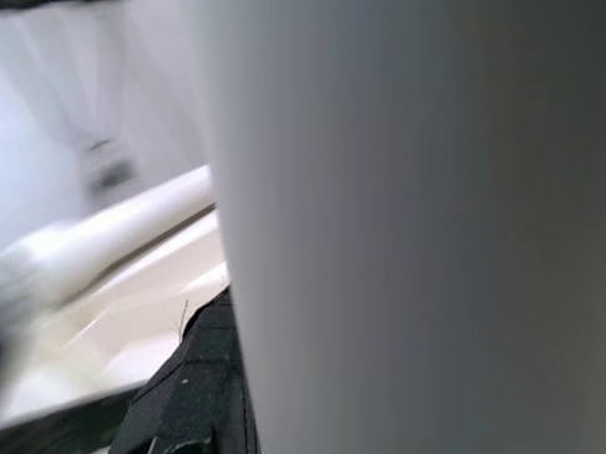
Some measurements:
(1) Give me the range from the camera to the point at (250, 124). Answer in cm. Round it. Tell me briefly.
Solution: The camera sees the point at (250, 124) at a depth of 5 centimeters.
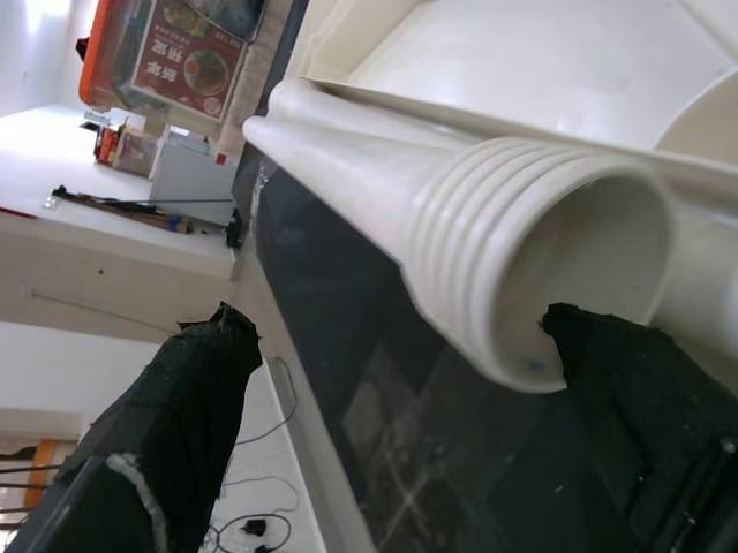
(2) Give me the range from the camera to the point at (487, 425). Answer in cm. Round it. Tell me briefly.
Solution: The camera sees the point at (487, 425) at a depth of 15 centimeters.
